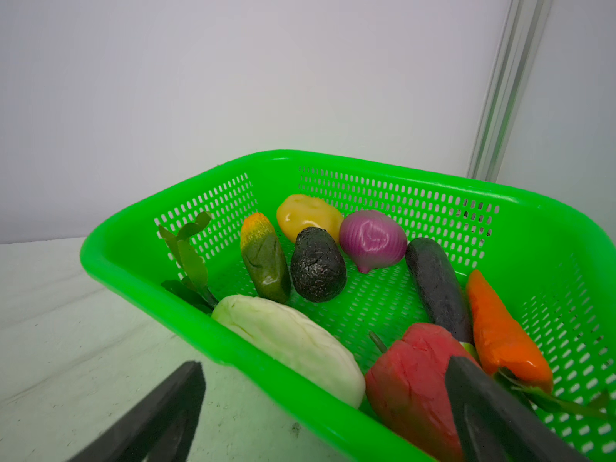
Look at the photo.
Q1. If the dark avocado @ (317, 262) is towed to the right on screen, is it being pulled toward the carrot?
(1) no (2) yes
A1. (2) yes

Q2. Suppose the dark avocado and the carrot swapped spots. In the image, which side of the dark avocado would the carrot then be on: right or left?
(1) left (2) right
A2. (1) left

